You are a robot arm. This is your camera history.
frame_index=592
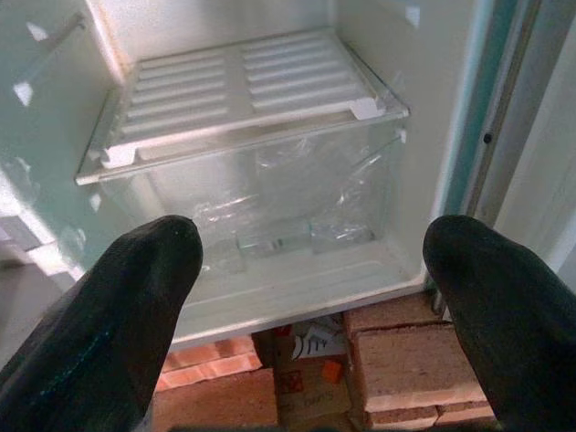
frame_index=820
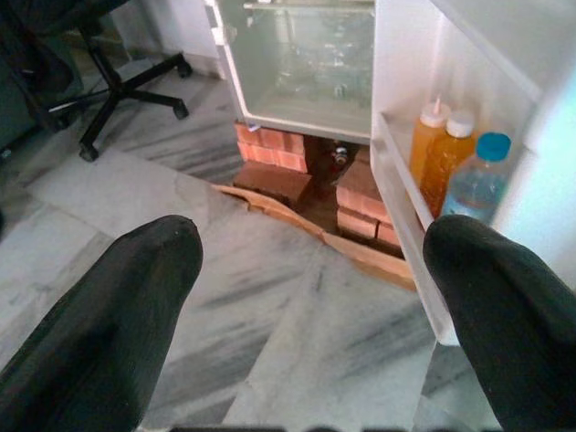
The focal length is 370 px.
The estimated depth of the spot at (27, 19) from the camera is 0.92 meters.
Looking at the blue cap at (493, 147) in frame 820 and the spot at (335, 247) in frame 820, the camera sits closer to the blue cap at (493, 147) in frame 820.
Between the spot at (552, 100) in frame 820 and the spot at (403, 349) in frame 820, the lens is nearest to the spot at (552, 100) in frame 820.
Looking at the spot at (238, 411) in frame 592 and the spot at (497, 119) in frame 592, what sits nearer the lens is the spot at (497, 119) in frame 592.
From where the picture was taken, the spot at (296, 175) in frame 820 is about 1.01 meters away.
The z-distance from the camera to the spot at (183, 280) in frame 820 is 0.09 meters.
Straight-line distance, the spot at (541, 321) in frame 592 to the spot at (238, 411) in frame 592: 0.62 meters.
